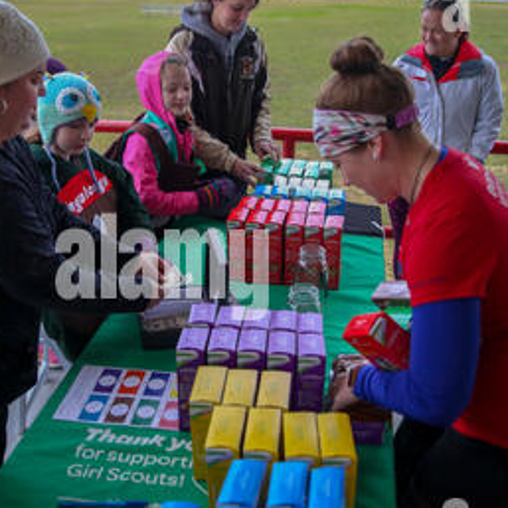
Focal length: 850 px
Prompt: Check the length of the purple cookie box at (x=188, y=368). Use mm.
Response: 165mm

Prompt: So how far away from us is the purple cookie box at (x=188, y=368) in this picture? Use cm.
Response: 137.8cm

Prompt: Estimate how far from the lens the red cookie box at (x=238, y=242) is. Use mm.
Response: 1888mm

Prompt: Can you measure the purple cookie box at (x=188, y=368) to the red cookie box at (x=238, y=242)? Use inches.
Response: 22.7in

